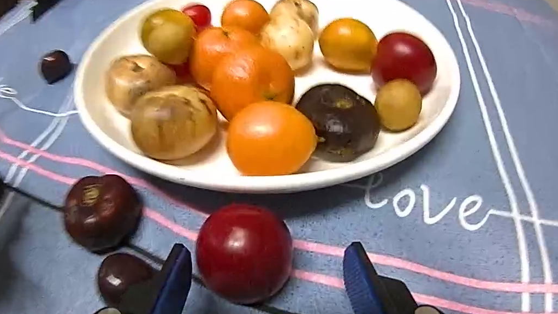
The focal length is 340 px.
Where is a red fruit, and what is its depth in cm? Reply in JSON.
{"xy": [244, 252], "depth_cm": 11.4}
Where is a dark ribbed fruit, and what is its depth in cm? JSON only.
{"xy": [102, 211], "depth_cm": 13.8}
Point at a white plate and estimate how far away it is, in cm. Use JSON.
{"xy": [437, 115], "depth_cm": 15.3}
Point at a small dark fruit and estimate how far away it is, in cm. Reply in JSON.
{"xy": [121, 276], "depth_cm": 11.3}
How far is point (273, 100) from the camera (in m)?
0.166
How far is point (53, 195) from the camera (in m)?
0.169
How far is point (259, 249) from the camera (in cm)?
11.5
